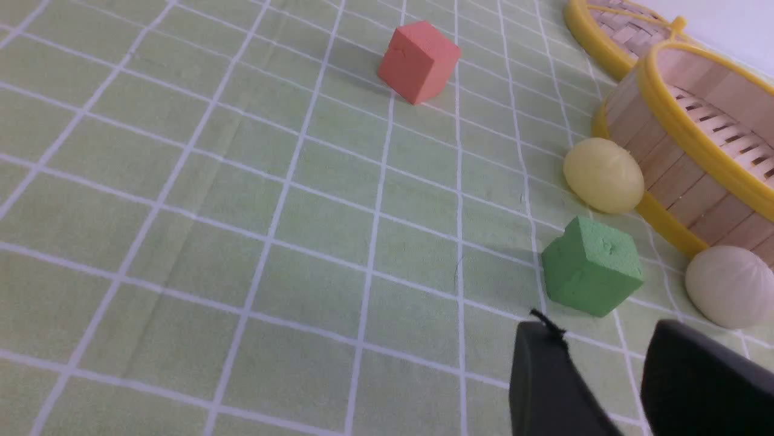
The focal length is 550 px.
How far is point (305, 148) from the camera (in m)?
0.294
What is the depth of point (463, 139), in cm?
35.8
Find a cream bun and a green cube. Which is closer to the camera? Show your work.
Cream bun: pixel (728, 288), depth: about 31.7 cm
Green cube: pixel (592, 266), depth: about 27.1 cm
Compare the depths: 27.1 < 31.7
Closer to the camera: green cube
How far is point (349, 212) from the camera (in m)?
0.277
